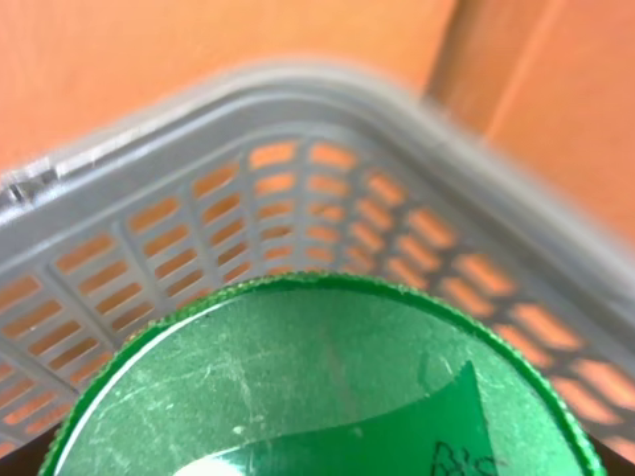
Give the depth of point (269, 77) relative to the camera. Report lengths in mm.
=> about 205 mm
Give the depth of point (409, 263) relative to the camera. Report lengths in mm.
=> about 260 mm
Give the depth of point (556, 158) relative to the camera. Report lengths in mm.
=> about 430 mm
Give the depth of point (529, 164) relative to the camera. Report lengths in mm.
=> about 460 mm
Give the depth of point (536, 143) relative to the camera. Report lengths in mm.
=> about 443 mm
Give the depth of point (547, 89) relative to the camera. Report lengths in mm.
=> about 409 mm
